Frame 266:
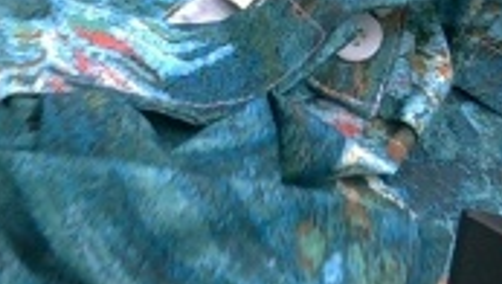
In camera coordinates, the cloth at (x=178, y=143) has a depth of 6 in.
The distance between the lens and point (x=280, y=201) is 6 in.
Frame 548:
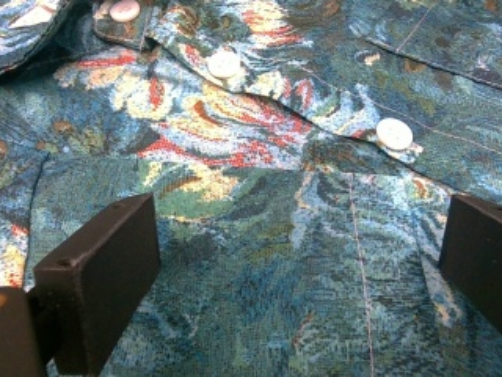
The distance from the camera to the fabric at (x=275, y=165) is 4 in.
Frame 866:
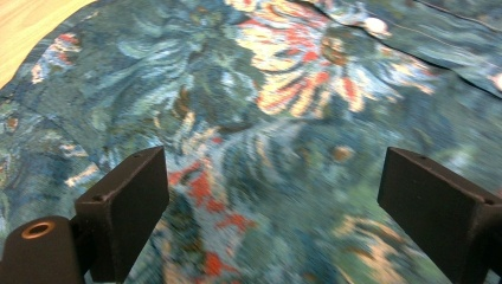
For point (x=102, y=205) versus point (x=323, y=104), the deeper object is point (x=323, y=104).
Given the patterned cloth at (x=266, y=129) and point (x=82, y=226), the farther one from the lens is the patterned cloth at (x=266, y=129).
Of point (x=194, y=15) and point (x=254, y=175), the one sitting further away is point (x=194, y=15).
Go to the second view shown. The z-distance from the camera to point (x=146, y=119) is 4 in.
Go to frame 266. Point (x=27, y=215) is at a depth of 5 in.
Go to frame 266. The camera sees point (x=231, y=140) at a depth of 6 in.
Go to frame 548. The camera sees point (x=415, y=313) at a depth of 3 in.
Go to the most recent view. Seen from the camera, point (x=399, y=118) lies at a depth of 5 in.
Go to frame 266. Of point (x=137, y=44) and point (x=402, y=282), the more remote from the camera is point (x=137, y=44).
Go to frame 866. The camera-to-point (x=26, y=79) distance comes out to 6 in.
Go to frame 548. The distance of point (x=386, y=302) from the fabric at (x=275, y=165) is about 2 in.
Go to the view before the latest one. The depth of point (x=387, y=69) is 5 in.
